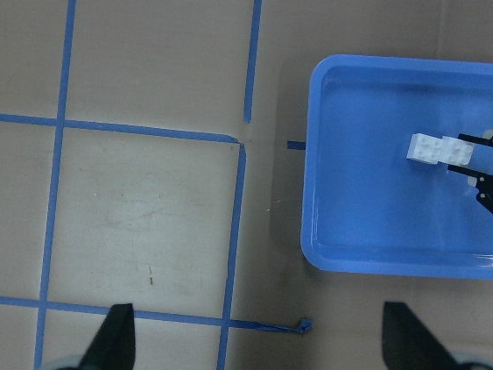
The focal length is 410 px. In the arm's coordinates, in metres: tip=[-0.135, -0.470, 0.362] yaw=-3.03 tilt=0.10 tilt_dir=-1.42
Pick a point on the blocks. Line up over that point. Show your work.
Blocks: at (437, 150)
Spot straight below the gripper: (240, 203)
Gap right in the image: about 0.246 m
Gap up in the image: about 0.065 m
Image right, in the arm's axes = (cos(yaw), sin(yaw)) = (cos(-3.03), sin(-3.03)) = (-0.994, -0.111)
Image up, in the arm's axes = (-sin(yaw), cos(yaw)) = (0.111, -0.994)
Move = gap right * image right + gap up * image up = 0.246 * (-0.994, -0.111) + 0.065 * (0.111, -0.994) = (-0.237, -0.092) m
Goal = tip + move = (-0.135, -0.470) + (-0.237, -0.092) = (-0.372, -0.562) m
Length of the move = sqrt((-0.237)^2 + (-0.092)^2) = 0.254 m
Lined up before the move (within 0.02 m)? 0.254 >= 0.02, so no
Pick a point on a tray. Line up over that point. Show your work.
Tray: at (323, 247)
Spot straight below the gripper: (240, 203)
Gap right in the image: about 0.105 m
Gap up in the image: about -0.057 m
Image right, in the arm's axes = (cos(yaw), sin(yaw)) = (cos(-3.03), sin(-3.03)) = (-0.994, -0.111)
Image up, in the arm's axes = (-sin(yaw), cos(yaw)) = (0.111, -0.994)
Move = gap right * image right + gap up * image up = 0.105 * (-0.994, -0.111) + (-0.057) * (0.111, -0.994) = (-0.111, 0.045) m
Goal = tip + move = (-0.135, -0.470) + (-0.111, 0.045) = (-0.246, -0.425) m
Length of the move = sqrt((-0.111)^2 + 0.045^2) = 0.120 m
Lined up before the move (within 0.02 m)? 0.120 >= 0.02, so no
